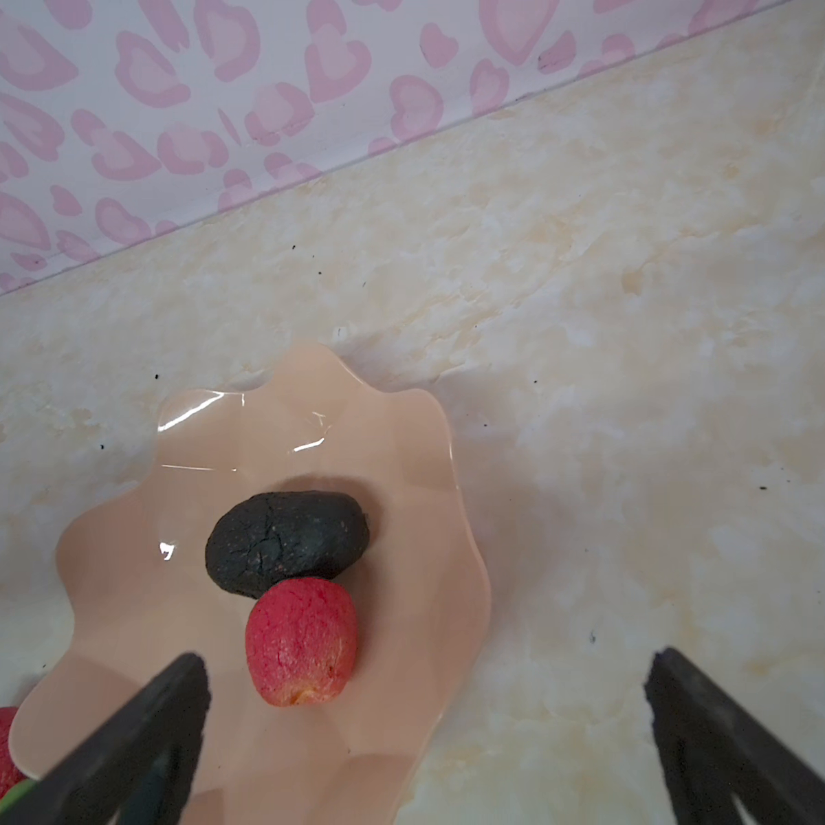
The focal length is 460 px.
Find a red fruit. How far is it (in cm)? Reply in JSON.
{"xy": [301, 631], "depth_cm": 21.4}
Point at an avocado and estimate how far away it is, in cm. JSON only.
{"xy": [283, 537], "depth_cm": 24.3}
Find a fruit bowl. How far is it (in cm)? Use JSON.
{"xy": [311, 763], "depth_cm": 21.7}
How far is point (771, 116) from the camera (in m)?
0.348
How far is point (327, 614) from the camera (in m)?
0.220
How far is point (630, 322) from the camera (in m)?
0.304
